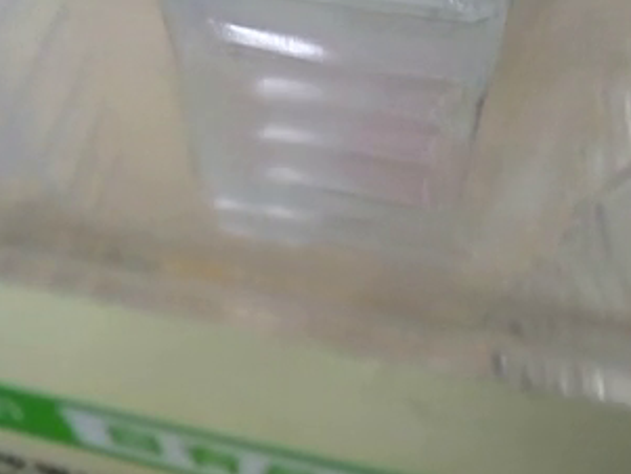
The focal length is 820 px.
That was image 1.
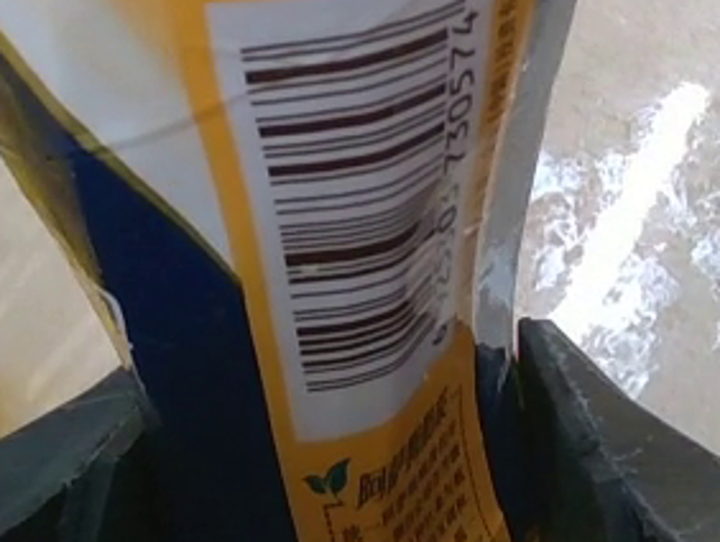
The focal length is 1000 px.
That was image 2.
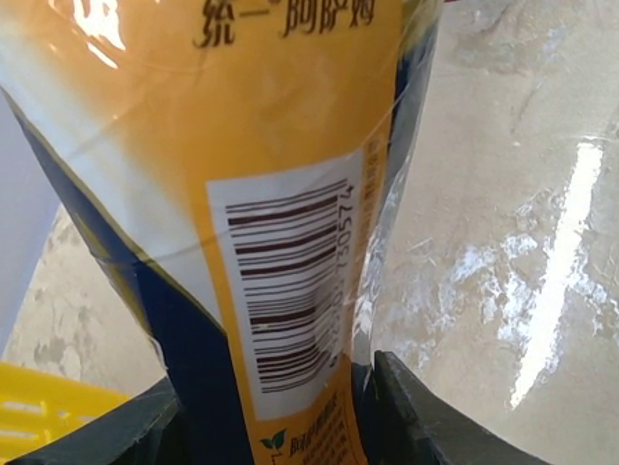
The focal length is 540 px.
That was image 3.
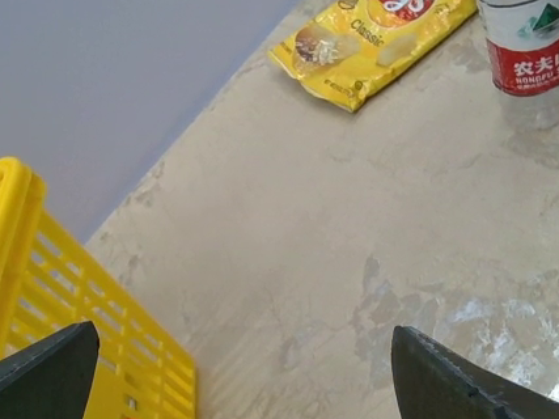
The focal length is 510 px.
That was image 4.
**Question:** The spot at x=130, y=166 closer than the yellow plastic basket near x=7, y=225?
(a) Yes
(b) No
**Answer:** b

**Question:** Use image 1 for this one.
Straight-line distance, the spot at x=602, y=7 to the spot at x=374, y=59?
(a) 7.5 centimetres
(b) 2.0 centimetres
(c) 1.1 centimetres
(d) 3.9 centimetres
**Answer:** a

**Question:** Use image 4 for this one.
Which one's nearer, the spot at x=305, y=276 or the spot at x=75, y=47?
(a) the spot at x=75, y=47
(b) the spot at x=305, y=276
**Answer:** b

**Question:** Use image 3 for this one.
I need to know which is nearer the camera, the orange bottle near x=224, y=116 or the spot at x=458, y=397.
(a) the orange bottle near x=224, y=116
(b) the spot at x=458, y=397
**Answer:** a

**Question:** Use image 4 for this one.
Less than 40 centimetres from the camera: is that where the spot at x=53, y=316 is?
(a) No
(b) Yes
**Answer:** b

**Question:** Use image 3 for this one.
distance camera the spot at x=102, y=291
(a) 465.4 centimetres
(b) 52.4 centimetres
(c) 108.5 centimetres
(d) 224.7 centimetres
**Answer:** b

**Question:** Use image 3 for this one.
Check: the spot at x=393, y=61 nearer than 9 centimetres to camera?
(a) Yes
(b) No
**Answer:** a

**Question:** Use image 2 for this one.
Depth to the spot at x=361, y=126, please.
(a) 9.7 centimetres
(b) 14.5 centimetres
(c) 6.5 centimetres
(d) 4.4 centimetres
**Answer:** c

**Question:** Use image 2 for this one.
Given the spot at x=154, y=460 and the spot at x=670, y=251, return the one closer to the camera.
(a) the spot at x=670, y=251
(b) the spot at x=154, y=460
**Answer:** b

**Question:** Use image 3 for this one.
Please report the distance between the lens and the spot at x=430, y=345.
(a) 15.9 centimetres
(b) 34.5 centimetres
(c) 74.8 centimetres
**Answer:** b

